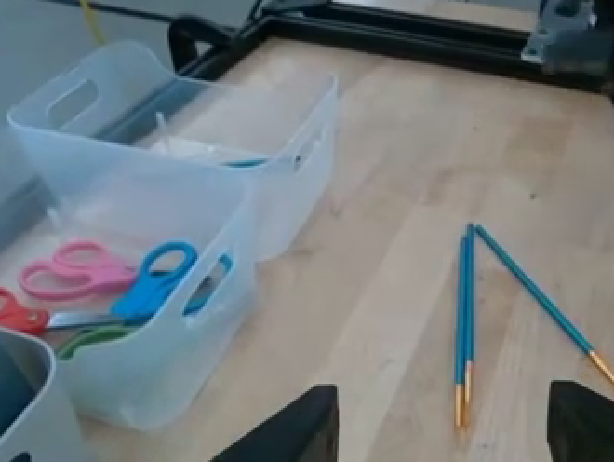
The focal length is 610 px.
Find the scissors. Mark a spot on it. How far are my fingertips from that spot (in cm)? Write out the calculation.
Where the fingertips would meet: at (438, 402), depth ≈ 11.0 cm
Scissors: at (93, 272), depth ≈ 38.6 cm
Ahead = object depth - fingertip depth = 38.6 - 11.0 = 27.6 cm
Right of the fingertips ≈ -19.5 cm
Down from the fingertips ≈ -3.4 cm
Straight-line distance = √(ahead² + right² + down²) = √(27.6² + (-19.5)² + (-3.4)²) = 34.0 cm
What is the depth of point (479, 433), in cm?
32.1
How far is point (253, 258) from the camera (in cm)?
37.5
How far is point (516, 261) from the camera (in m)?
0.42
